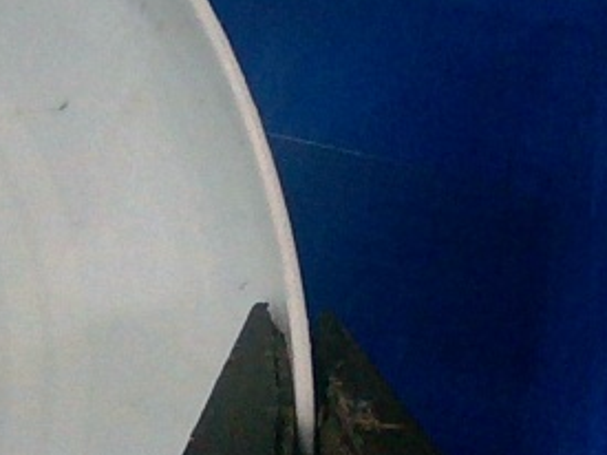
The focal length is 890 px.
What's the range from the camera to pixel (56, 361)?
roughly 11.5 cm

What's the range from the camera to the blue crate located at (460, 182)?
roughly 62.3 cm

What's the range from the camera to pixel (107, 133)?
roughly 11.1 cm

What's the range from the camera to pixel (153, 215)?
roughly 10.9 cm

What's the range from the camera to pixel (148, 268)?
roughly 11.0 cm

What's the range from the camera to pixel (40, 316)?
roughly 11.6 cm

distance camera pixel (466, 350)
roughly 52.3 cm

